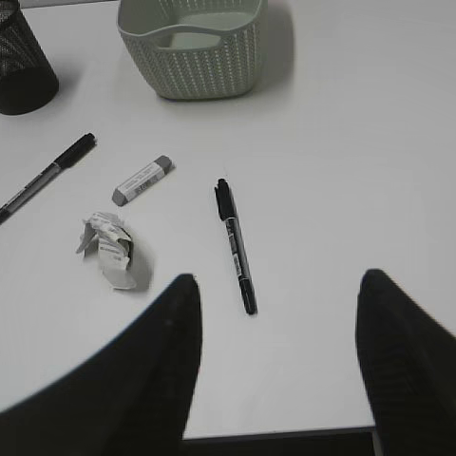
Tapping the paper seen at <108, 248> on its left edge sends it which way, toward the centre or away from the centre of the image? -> toward the centre
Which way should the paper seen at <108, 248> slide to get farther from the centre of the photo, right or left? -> left
